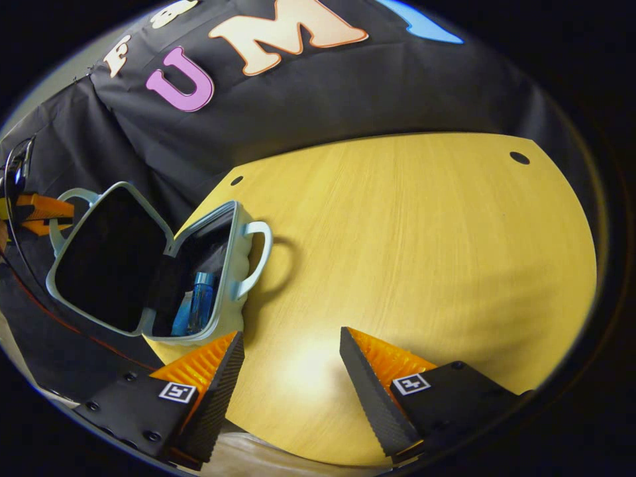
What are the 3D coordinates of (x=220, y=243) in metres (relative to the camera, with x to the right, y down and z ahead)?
(-0.223, 0.012, 0.454)

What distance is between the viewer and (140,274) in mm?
321

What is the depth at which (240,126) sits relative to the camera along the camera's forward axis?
2.039ft

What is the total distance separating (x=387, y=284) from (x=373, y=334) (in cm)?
7.9

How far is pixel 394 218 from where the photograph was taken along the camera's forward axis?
1.157 ft

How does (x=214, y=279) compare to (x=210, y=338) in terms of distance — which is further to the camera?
(x=214, y=279)

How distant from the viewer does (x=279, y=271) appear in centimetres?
36.4

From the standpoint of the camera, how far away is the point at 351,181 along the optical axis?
468 mm

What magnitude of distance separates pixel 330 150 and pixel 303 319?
557mm

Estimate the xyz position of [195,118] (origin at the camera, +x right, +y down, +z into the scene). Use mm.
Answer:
(-452, -541, 604)

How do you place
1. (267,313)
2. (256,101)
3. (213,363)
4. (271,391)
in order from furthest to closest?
(256,101)
(267,313)
(271,391)
(213,363)

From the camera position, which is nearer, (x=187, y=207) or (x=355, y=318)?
(x=355, y=318)

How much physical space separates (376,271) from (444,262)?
0.103 metres

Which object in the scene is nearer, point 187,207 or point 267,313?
point 267,313

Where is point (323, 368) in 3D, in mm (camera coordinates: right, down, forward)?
(14, 183, 223)

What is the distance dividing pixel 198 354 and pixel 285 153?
2.591 ft

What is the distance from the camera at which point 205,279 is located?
367mm

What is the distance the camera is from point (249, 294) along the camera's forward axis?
0.350 metres

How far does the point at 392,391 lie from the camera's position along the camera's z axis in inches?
2.54

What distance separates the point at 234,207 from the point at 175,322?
30.6 centimetres

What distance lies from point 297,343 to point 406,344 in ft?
0.476

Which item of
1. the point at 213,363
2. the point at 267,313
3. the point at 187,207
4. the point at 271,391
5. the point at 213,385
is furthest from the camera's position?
the point at 187,207

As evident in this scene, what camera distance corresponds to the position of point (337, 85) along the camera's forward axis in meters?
0.432
